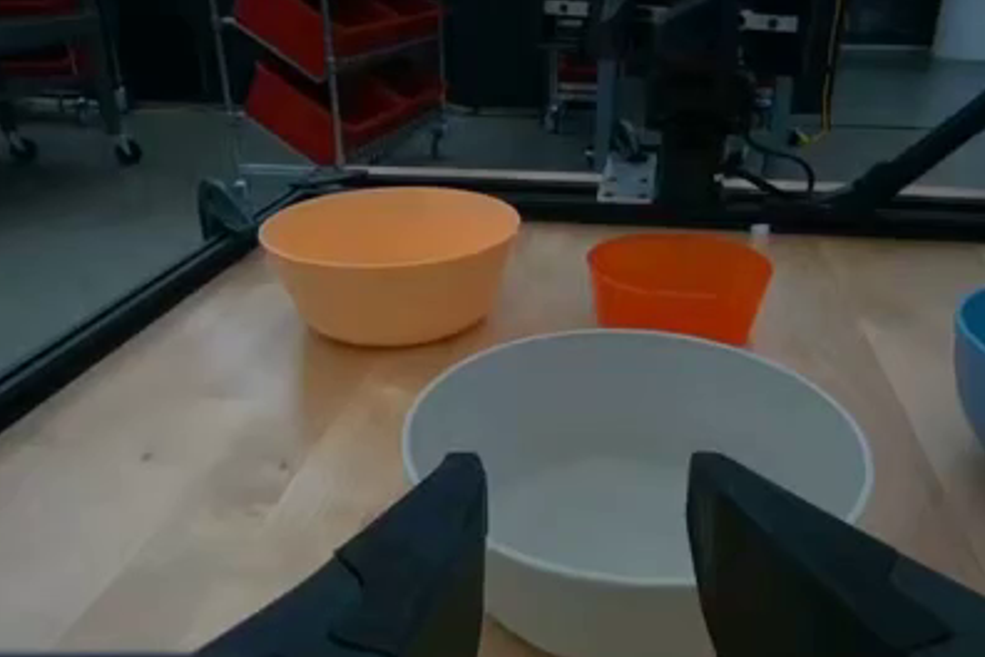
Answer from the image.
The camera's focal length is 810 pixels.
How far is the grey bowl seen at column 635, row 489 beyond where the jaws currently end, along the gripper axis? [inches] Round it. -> 9 inches
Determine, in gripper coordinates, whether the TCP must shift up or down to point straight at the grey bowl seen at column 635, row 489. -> down
